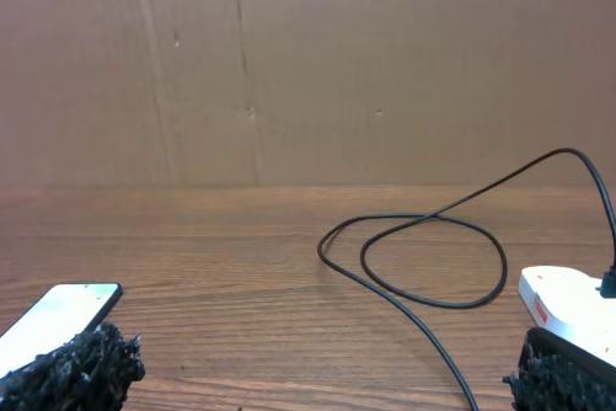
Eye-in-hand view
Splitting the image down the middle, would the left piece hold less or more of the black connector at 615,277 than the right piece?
less
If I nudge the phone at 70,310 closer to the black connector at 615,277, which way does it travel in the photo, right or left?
right
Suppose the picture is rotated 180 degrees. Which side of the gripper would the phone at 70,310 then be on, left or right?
right
